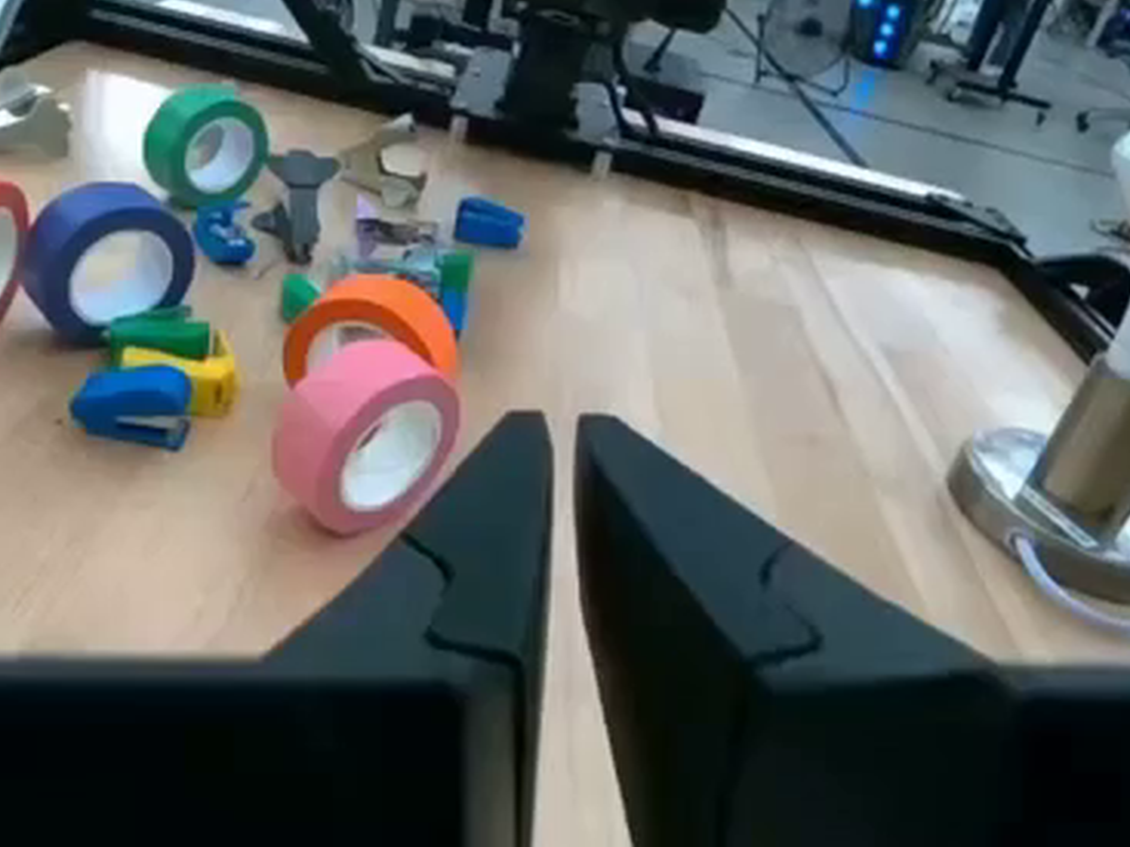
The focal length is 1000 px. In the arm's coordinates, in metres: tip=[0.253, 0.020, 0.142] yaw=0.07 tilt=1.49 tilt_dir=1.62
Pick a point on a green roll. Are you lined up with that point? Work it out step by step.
Green roll: at (204, 140)
Where the gripper would land, going straight down: below the image
Gap right in the image ≈ -0.131 m
Gap up in the image ≈ 0.407 m
Image right, in the arm's axes = (cos(yaw), sin(yaw)) = (cos(0.07), sin(0.07)) = (0.998, 0.070)
Image up, in the arm's axes = (-sin(yaw), cos(yaw)) = (-0.070, 0.998)
Move = gap right × image right + gap up × image up = -0.131 × (0.998, 0.070) + 0.407 × (-0.070, 0.998) = (-0.159, 0.397) m
Target = tip + move = (0.253, 0.020) + (-0.159, 0.397) = (0.094, 0.417) m
Distance to move = √((-0.159)² + 0.397²) = 0.428 m
Lined up (within 0.02 m)? 0.428 ≥ 0.02, so no
